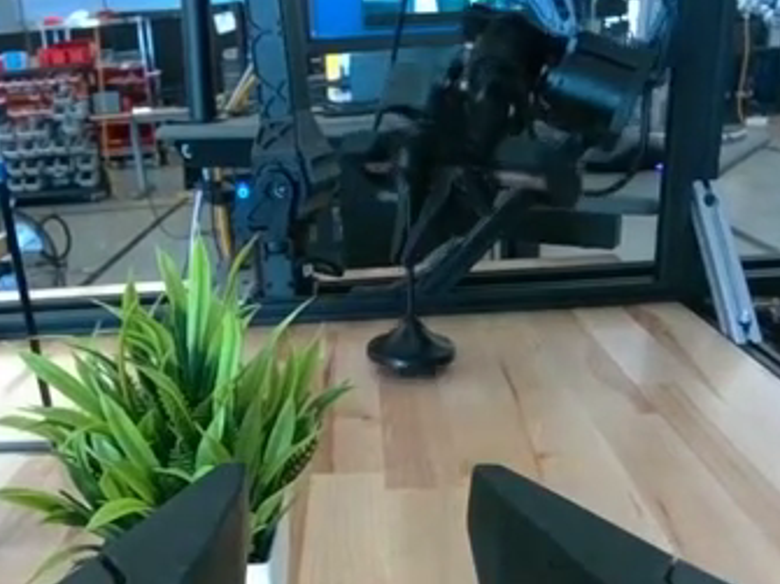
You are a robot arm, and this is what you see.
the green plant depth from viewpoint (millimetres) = 258
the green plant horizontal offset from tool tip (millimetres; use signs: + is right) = -47
